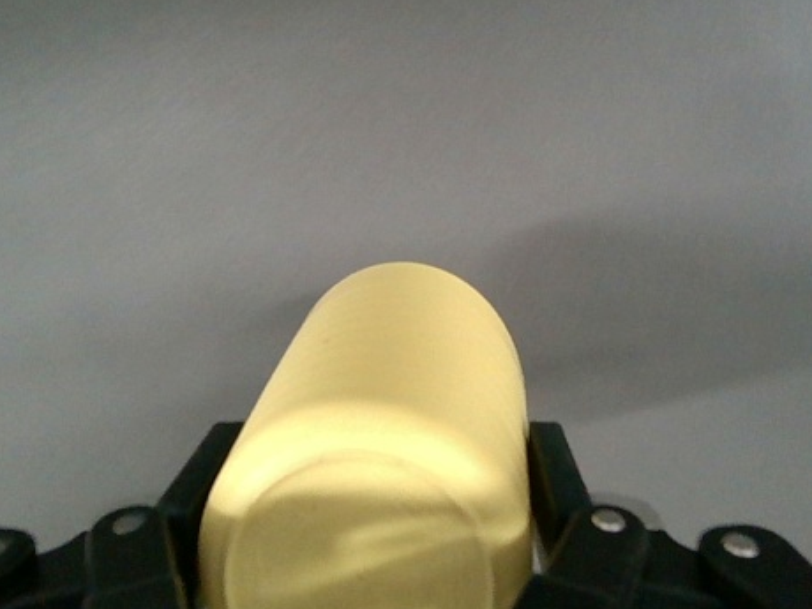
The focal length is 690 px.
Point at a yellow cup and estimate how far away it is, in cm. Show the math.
Position in the image: (368, 511)
Edge pixels: (232, 452), (525, 452)
Apparent size = 525 - 232 = 293 px
True size ≈ 5.5 cm
Depth = focal length * true size / apparent size = 690 * 5.5 / 293 = 13.0 cm
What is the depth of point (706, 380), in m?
0.274
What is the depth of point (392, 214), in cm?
27.5
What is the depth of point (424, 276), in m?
0.188
